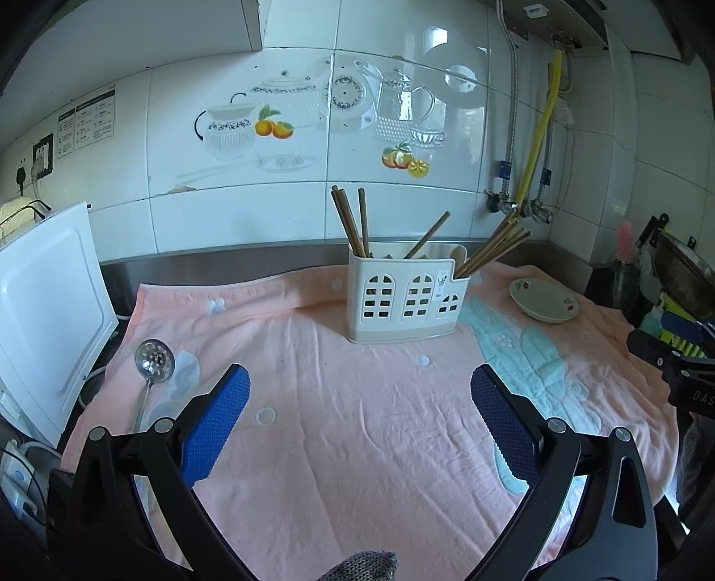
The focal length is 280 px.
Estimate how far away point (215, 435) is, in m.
0.08
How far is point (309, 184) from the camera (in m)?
0.44
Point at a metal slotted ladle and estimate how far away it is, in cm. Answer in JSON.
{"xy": [155, 362], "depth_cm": 29.6}
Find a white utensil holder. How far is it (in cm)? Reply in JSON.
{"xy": [398, 299], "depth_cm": 39.5}
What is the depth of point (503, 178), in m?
0.51
